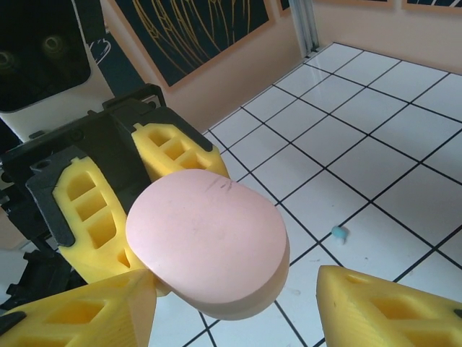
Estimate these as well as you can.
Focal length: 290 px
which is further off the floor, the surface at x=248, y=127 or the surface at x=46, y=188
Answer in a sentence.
The surface at x=46, y=188 is higher.
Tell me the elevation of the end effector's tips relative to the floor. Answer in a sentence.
The tips are 30.8 cm up.
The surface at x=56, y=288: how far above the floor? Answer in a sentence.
Its height is 10.6 cm.
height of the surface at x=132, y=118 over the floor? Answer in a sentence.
Its height is 33.3 cm.
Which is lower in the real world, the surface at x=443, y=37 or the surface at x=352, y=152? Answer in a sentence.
The surface at x=352, y=152 is lower.
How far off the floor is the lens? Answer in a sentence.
The camera is at 39.4 cm.
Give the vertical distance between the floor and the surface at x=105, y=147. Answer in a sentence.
It's 32.5 cm up.
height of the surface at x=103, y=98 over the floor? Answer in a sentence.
It's 34.0 cm up.
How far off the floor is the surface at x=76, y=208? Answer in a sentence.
Its height is 33.5 cm.
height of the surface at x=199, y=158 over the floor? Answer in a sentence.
Its height is 31.6 cm.
